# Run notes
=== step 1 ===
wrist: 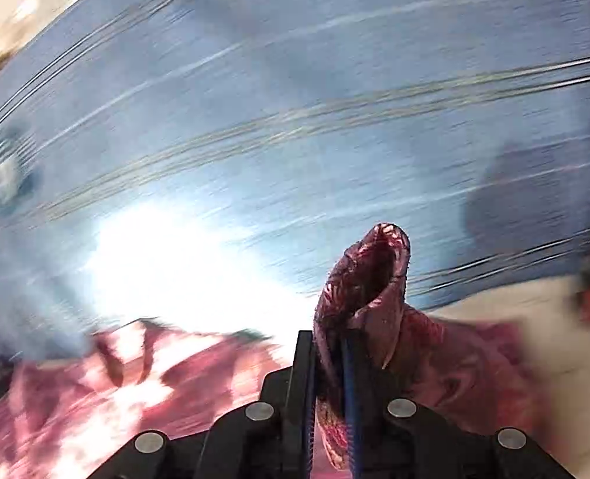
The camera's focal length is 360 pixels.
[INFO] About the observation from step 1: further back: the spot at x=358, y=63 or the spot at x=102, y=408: spot at x=102, y=408
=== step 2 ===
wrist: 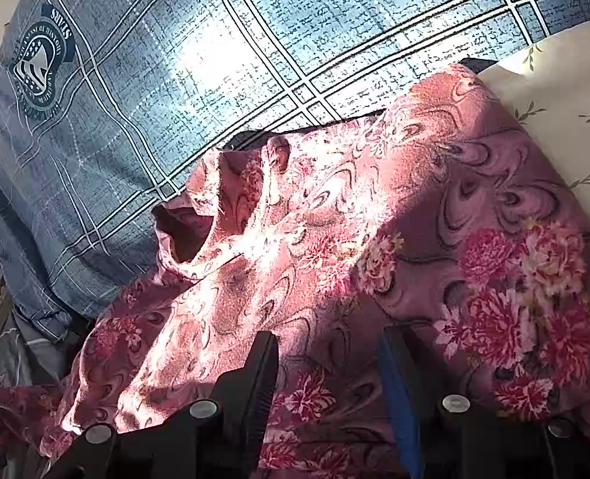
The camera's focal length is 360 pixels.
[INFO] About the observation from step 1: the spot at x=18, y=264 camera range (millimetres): 384
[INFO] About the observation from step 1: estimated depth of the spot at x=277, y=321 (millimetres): 319
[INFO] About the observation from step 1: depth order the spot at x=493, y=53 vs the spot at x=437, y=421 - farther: spot at x=493, y=53
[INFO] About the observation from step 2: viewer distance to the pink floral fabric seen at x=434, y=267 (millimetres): 113
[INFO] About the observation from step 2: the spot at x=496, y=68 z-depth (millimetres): 164
